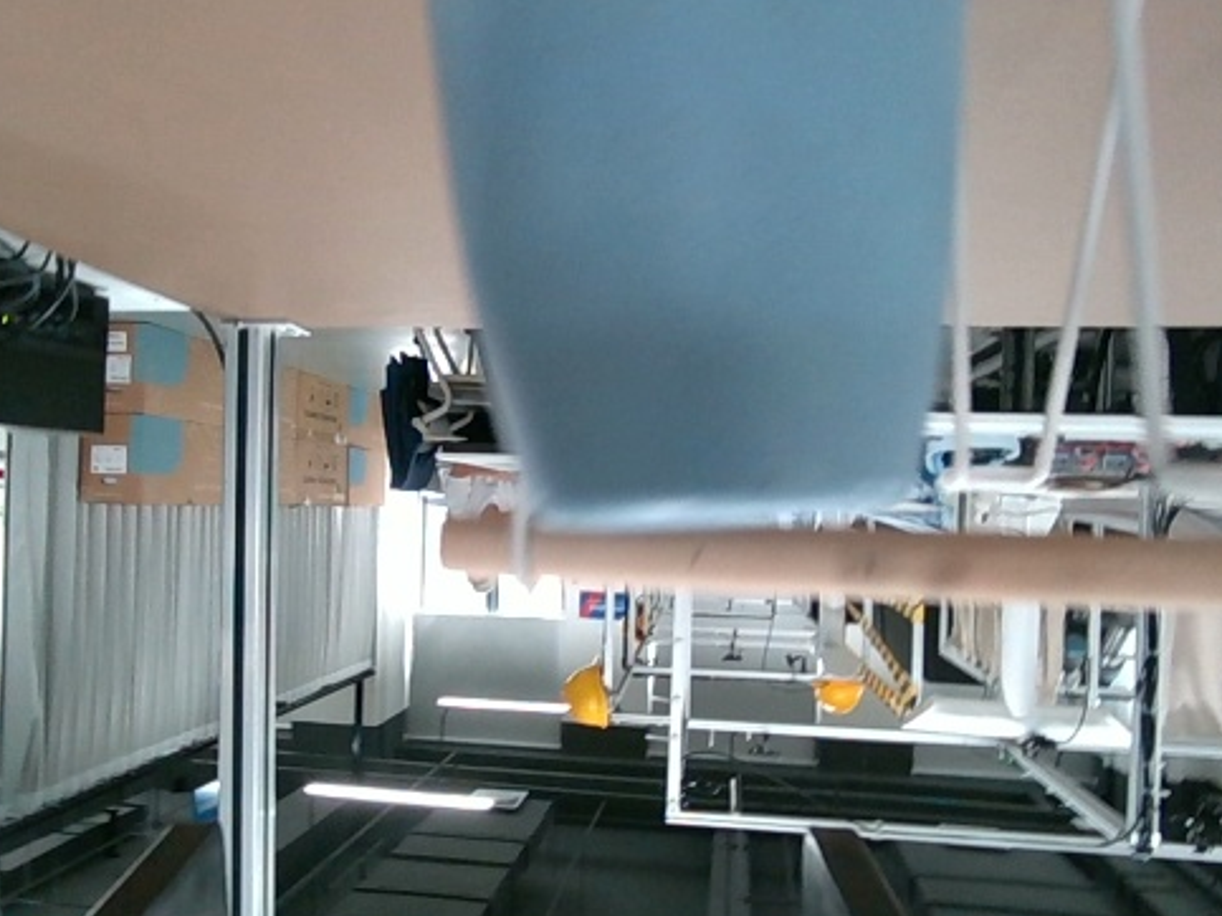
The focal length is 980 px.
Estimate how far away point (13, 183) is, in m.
0.514
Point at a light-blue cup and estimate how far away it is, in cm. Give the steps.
Location: (702, 92)
Edge pixels: (461, 213), (952, 213)
Apparent span = 952 - 461 = 491 px
Real span ≈ 7.2 cm
Depth = focal length * real span / apparent span = 980 * 7.2 / 491 = 14.4 cm
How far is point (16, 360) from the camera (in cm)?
76.8
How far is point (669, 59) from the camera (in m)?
0.137
